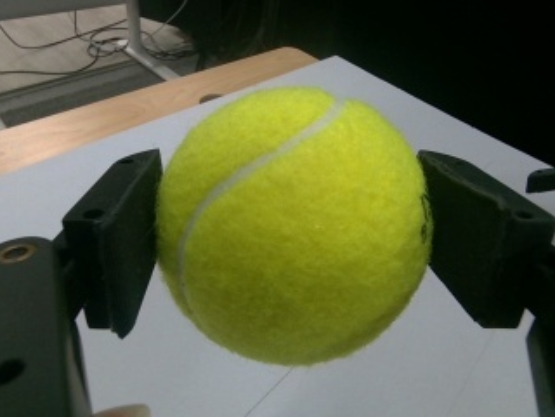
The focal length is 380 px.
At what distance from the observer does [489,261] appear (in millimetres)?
82

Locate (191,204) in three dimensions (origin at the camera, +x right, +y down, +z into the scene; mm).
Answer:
(-19, -1, 83)

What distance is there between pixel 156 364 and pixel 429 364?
0.19 m

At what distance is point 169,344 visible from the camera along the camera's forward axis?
25.2 cm

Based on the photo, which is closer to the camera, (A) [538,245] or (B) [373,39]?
(A) [538,245]

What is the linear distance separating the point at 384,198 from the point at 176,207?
0.152 feet

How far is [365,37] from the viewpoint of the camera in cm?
135.3

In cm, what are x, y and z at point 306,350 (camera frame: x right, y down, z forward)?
(0.6, 3.2, 8.5)

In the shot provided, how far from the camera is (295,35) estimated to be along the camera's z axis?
1529mm

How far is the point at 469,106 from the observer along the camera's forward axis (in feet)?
3.54

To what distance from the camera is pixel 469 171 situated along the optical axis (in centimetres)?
9.5

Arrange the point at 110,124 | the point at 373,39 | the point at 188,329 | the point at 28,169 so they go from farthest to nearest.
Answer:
the point at 373,39
the point at 110,124
the point at 28,169
the point at 188,329

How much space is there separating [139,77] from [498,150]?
1.66 meters

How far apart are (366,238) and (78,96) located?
179.0 centimetres

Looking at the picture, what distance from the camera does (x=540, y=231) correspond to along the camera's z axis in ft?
0.25

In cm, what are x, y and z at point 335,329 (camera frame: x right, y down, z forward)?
(1.3, 2.6, 8.2)

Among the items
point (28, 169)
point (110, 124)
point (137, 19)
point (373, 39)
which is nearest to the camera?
point (28, 169)

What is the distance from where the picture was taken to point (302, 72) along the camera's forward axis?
57.3cm

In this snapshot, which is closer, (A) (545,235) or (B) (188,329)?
(A) (545,235)

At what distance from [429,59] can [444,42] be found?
72 mm

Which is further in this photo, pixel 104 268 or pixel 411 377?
pixel 411 377

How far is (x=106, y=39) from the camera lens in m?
1.95

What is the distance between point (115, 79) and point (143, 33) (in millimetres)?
500
